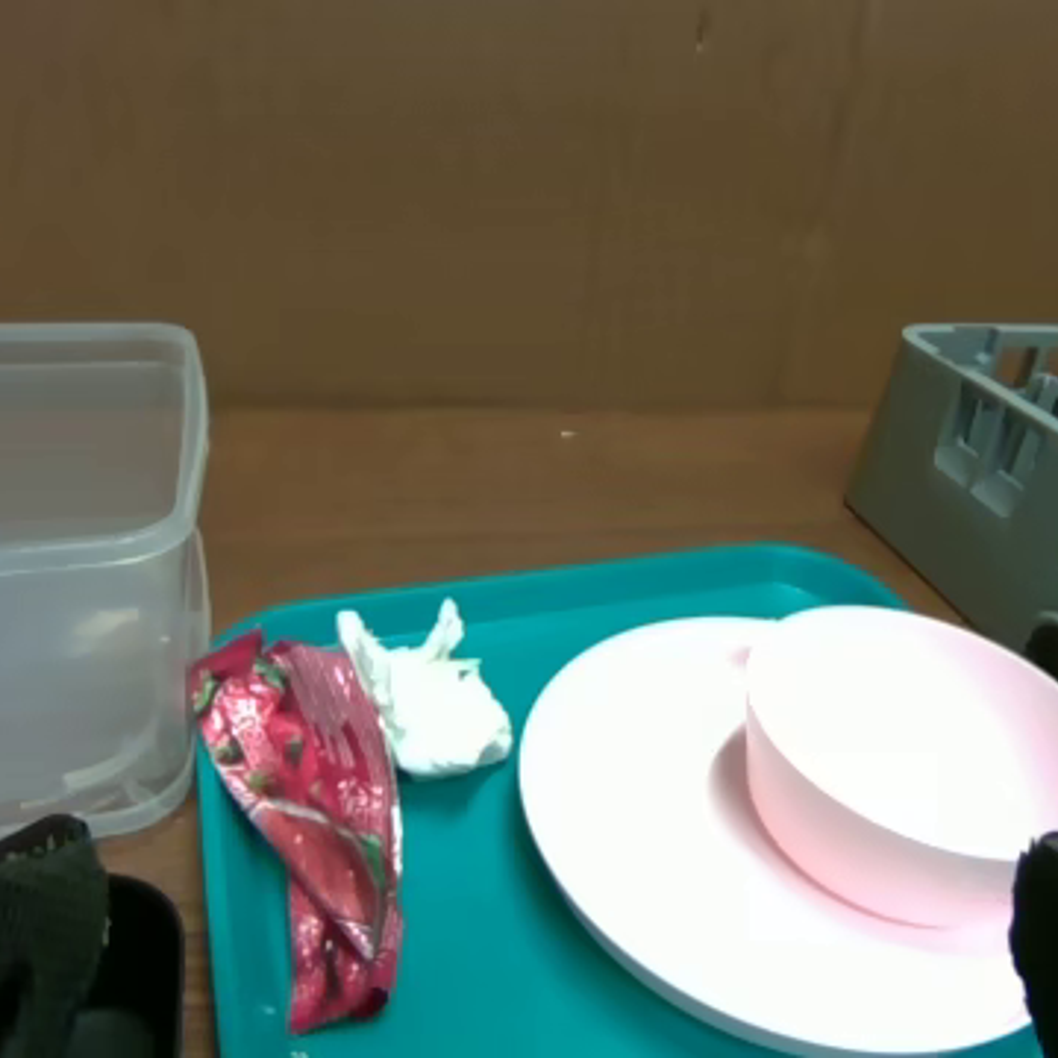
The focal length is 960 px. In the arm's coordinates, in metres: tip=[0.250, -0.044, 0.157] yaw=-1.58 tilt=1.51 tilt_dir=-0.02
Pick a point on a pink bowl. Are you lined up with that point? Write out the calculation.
Pink bowl: pixel (930, 753)
Going straight down, the gripper lands: below the picture
Error right in the picture ≈ 0.157 m
Error up in the picture ≈ 0.205 m
Picture right, in the arm's axes = (cos(yaw), sin(yaw)) = (cos(-1.58), sin(-1.58)) = (-0.009, -1.000)
Picture up, in the arm's axes = (-sin(yaw), cos(yaw)) = (1.000, -0.009)
Move = error right · picture right + error up · picture up = 0.157 · (-0.009, -1.000) + 0.205 · (1.000, -0.009) = (0.204, -0.159) m
Target = tip + move = (0.250, -0.044) + (0.204, -0.159) = (0.454, -0.203) m
Distance to move = √(0.204² + (-0.159)²) = 0.259 m
Lined up (within 0.02 m)? 0.259 ≥ 0.02, so no
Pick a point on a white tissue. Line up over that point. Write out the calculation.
White tissue: pixel (439, 709)
Going straight down, the gripper lands: below the picture
Error right in the picture ≈ -0.027 m
Error up in the picture ≈ 0.186 m
Picture right, in the arm's axes = (cos(yaw), sin(yaw)) = (cos(-1.58), sin(-1.58)) = (-0.009, -1.000)
Picture up, in the arm's axes = (-sin(yaw), cos(yaw)) = (1.000, -0.009)
Move = error right · picture right + error up · picture up = -0.027 · (-0.009, -1.000) + 0.186 · (1.000, -0.009) = (0.186, 0.025) m
Target = tip + move = (0.250, -0.044) + (0.186, 0.025) = (0.436, -0.019) m
Distance to move = √(0.186² + 0.025²) = 0.188 m
Lined up to begin with (within 0.02 m)? 0.188 ≥ 0.02, so no
